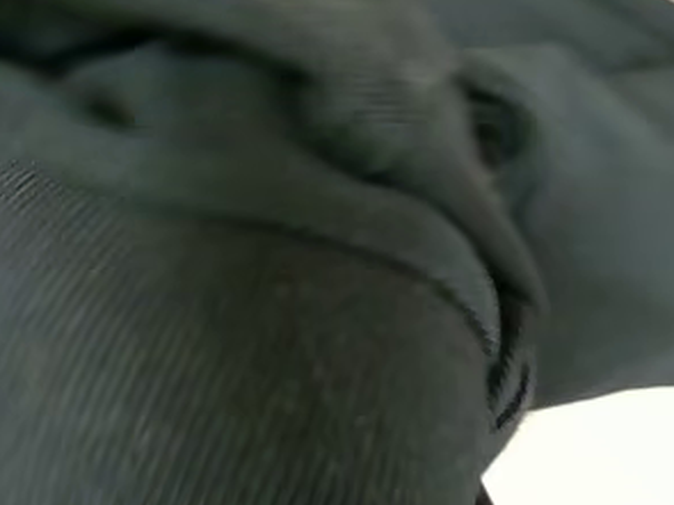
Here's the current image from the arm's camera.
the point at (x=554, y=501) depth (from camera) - 301mm
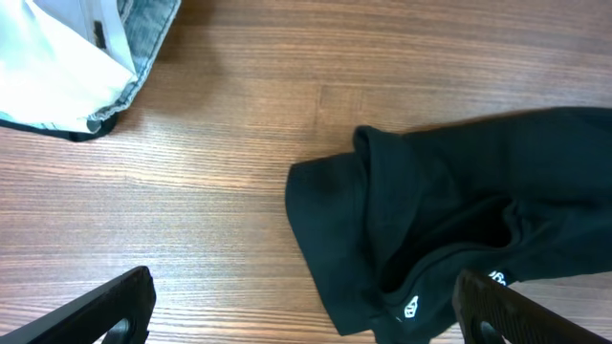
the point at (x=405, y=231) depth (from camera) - 285mm
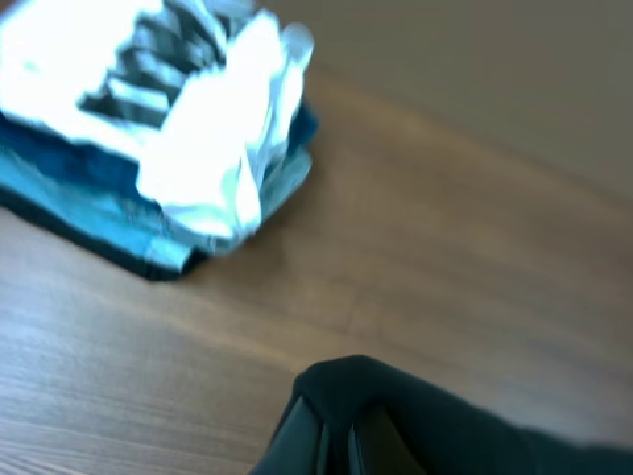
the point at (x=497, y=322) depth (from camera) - 486mm
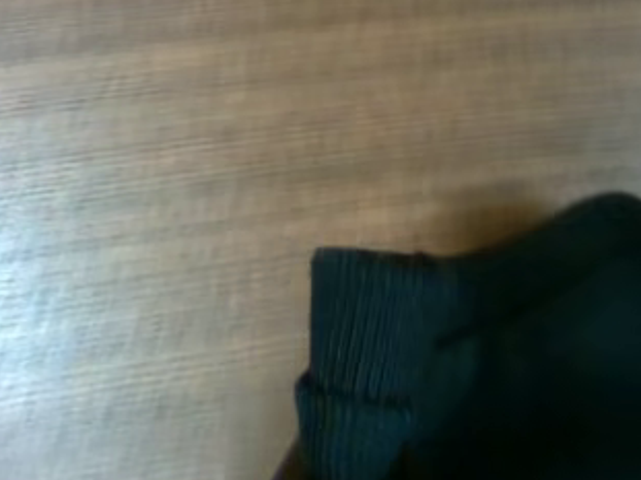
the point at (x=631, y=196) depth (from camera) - 165mm
